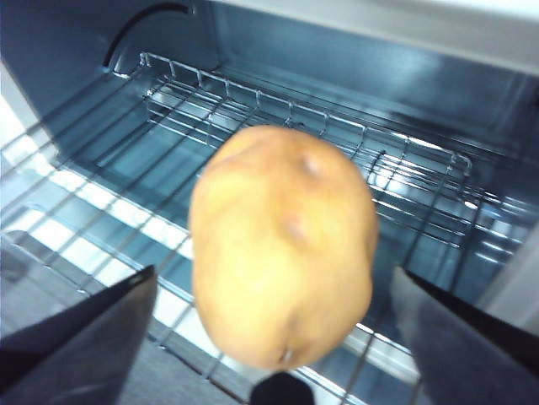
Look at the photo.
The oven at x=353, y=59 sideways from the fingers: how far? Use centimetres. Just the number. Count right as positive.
6

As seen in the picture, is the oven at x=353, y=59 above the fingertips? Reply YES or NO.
YES.

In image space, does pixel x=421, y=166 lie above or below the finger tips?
Above.

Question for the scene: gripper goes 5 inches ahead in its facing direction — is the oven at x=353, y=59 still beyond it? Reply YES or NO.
YES.

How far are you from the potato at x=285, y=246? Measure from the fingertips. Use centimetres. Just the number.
3

